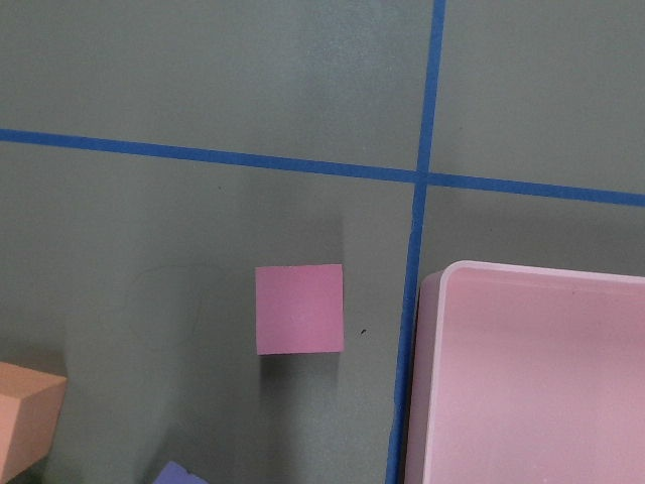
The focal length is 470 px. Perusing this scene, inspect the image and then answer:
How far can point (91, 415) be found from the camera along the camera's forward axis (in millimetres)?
381

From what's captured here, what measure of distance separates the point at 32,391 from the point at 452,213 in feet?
1.144

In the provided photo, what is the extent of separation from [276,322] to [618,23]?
1.229 feet

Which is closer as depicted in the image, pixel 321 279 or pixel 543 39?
pixel 321 279

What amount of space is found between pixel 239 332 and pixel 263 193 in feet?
0.382

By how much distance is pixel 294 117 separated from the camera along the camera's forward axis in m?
0.388

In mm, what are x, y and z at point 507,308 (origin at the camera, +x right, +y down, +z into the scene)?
(151, 55, 379)

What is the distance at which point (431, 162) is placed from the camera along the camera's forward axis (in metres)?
0.386

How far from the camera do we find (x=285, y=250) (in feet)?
1.260

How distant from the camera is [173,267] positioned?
1.262 feet

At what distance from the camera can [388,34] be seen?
1.280ft

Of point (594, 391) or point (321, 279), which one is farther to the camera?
point (594, 391)

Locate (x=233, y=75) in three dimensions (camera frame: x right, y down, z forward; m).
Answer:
(-0.075, -0.139, 0.390)

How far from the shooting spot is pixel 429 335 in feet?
0.999

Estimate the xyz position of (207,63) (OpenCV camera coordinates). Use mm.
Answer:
(-97, -149, 391)

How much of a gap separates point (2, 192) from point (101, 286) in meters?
0.117

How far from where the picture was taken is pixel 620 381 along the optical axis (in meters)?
0.376

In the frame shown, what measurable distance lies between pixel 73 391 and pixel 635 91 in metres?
0.529

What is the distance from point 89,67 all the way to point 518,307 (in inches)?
16.14

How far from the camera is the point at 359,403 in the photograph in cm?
37.9
